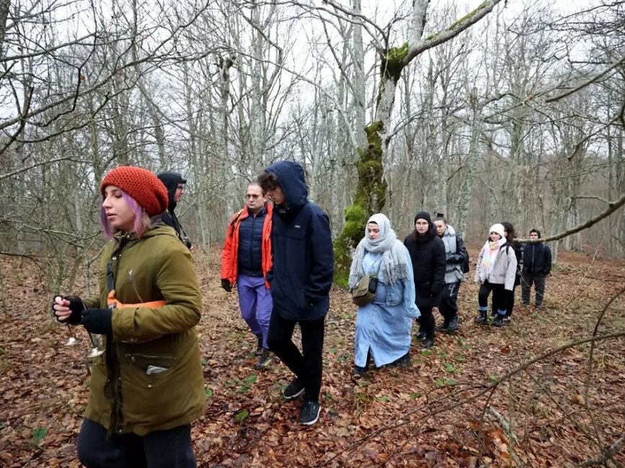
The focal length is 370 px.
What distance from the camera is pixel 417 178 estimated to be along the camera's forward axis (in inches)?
560

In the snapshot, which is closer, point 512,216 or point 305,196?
point 305,196

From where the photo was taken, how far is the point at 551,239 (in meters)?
1.06

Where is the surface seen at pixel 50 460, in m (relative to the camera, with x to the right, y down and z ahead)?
(-1.91, 1.65, 2.77)

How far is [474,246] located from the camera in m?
25.2

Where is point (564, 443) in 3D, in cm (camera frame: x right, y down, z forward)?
(216, 180, 308)

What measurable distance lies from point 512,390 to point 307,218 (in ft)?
9.16

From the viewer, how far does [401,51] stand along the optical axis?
6.67 metres

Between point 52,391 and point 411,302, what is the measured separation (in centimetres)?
382

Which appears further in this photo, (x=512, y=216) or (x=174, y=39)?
(x=512, y=216)

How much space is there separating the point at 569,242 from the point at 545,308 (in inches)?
816

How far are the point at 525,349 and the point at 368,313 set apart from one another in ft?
7.76

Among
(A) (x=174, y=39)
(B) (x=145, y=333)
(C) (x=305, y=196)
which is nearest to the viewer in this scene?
(B) (x=145, y=333)

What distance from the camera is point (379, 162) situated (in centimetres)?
730

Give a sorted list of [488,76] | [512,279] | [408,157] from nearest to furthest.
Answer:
[512,279], [408,157], [488,76]

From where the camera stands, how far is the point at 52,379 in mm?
4075

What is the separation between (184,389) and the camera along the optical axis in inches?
73.2

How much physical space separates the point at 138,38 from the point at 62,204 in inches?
110

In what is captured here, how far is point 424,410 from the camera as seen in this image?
328 centimetres

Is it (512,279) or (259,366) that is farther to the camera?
(512,279)

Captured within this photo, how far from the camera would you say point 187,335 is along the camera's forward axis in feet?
6.33

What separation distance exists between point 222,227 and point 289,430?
18.9 metres

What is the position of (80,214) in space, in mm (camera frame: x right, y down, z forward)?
(-4204, -363, 6893)
